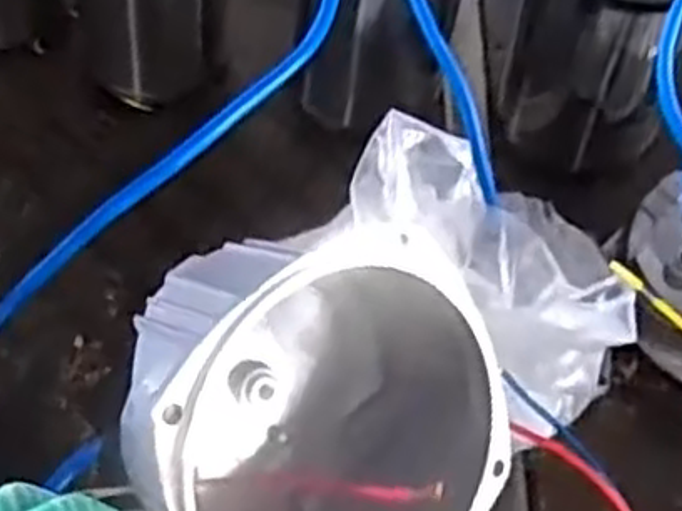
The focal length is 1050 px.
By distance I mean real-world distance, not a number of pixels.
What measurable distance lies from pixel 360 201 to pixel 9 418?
291mm

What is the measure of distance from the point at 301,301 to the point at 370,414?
5.7 cm

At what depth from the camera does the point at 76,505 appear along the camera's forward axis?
1.011 ft

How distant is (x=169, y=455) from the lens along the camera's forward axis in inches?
12.74

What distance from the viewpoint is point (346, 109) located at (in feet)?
2.730

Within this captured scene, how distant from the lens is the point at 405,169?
601 millimetres

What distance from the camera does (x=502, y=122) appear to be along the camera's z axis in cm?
85.7

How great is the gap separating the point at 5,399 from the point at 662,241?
1.468ft

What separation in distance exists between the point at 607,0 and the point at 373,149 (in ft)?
0.660

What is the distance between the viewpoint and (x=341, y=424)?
17.48 inches

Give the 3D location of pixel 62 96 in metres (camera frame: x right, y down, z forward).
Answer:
(-0.236, -0.135, 0.865)

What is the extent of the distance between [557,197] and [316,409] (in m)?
0.465

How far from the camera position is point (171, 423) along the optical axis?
0.323m

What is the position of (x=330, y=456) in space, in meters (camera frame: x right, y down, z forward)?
(-0.006, 0.082, 0.442)

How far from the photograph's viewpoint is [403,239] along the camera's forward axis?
363 mm

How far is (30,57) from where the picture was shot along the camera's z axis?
87.9 cm

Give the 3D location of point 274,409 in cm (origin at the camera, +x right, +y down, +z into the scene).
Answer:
(-2.7, 6.2, 42.6)

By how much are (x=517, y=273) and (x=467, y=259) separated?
3.4 centimetres
